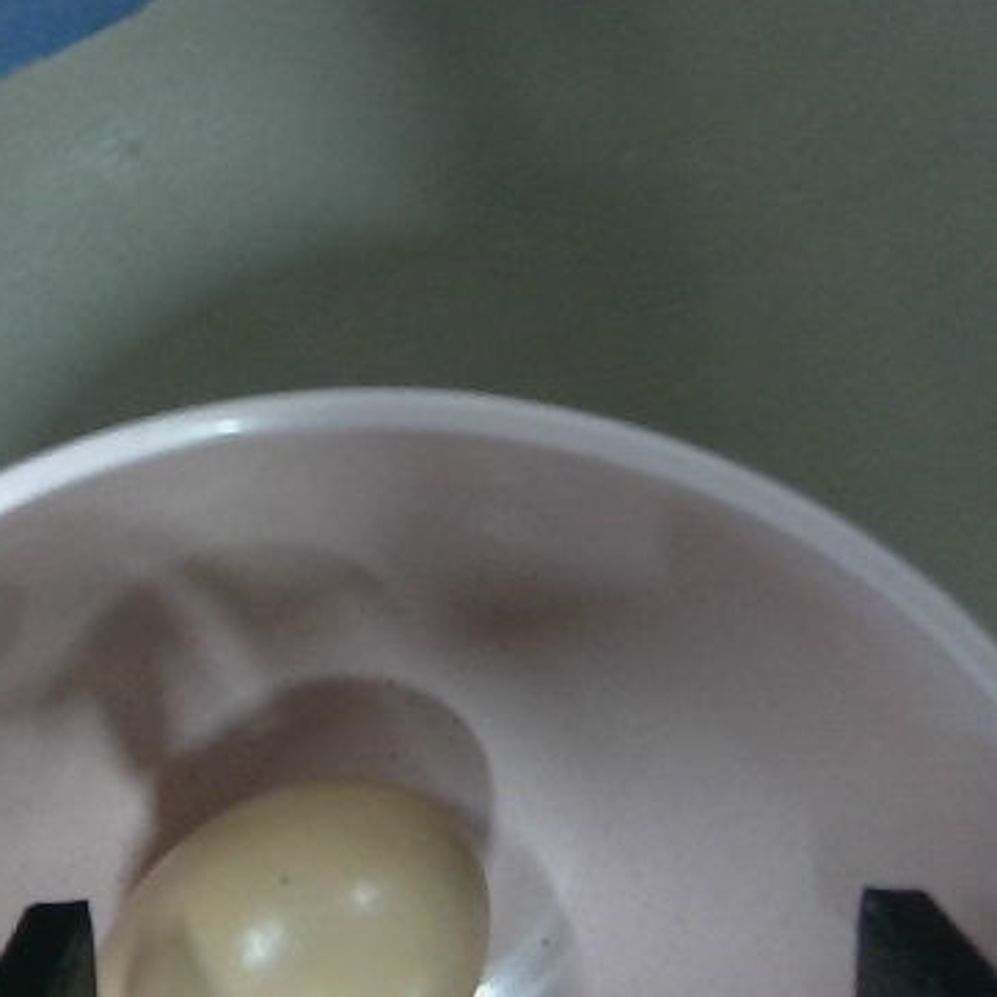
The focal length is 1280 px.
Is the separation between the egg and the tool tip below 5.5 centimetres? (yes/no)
yes
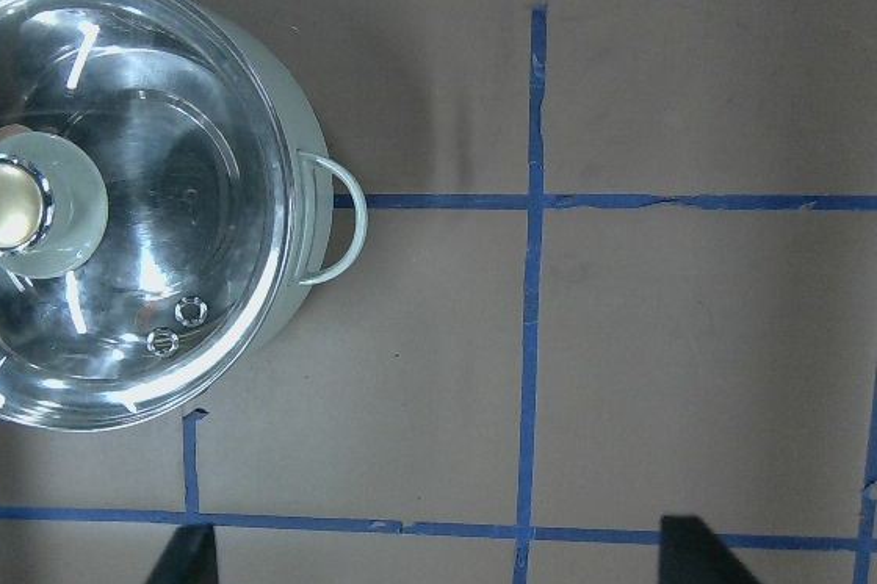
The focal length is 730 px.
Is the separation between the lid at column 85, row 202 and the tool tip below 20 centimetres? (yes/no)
no
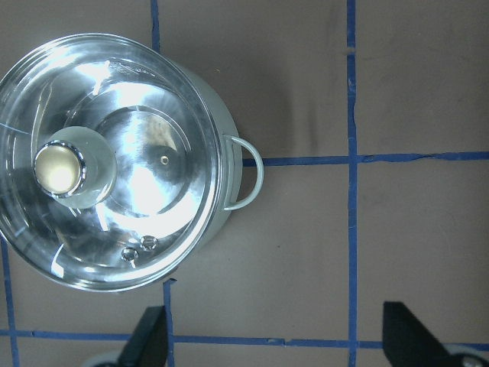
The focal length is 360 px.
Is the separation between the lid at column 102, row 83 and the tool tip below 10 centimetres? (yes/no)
no
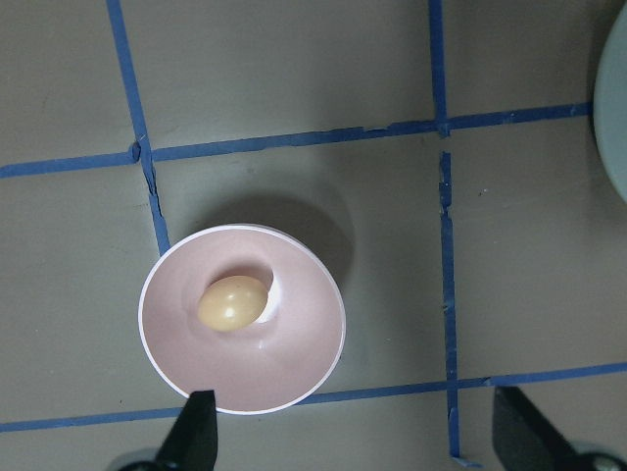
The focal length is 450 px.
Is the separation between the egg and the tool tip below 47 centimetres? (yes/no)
yes
